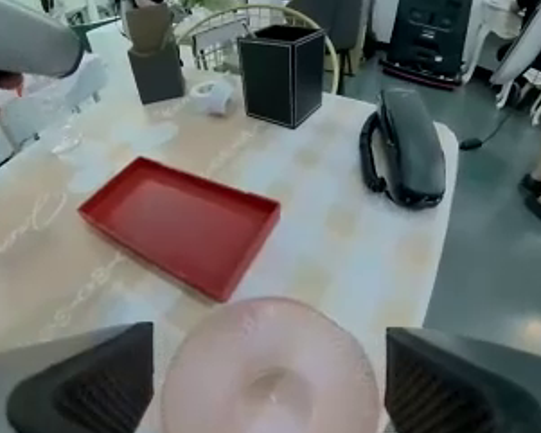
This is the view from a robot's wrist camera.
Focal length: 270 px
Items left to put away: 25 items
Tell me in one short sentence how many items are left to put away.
There are 25 items left to put away.
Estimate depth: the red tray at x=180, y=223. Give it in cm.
The red tray at x=180, y=223 is at a depth of 25.8 centimetres.
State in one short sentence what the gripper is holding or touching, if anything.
The gripper has a round, pale pink translucent object between its fingers.
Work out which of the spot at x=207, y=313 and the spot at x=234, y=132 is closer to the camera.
For the spot at x=207, y=313 versus the spot at x=234, y=132, closer to the camera is the spot at x=207, y=313.
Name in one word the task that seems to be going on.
Tidying
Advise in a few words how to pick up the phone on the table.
Grip its body, mind the cord.
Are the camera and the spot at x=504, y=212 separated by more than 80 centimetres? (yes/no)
yes
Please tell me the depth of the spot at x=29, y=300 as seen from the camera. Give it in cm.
Seen from the camera, the spot at x=29, y=300 lies at a depth of 20.6 centimetres.
